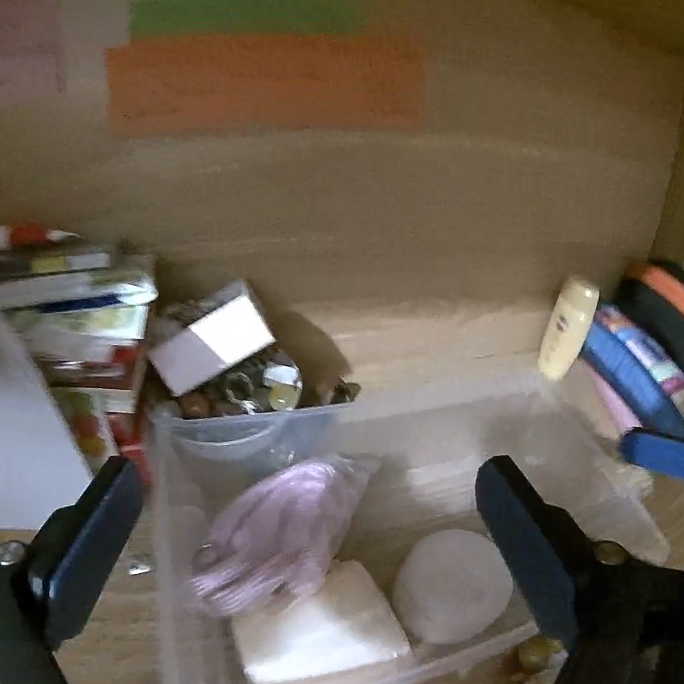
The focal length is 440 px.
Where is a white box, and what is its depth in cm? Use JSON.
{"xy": [213, 343], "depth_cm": 25.5}
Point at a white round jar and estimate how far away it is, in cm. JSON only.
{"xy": [451, 587], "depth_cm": 19.7}
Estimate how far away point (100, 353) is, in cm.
18.9
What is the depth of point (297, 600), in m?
0.17
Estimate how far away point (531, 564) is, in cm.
7.5
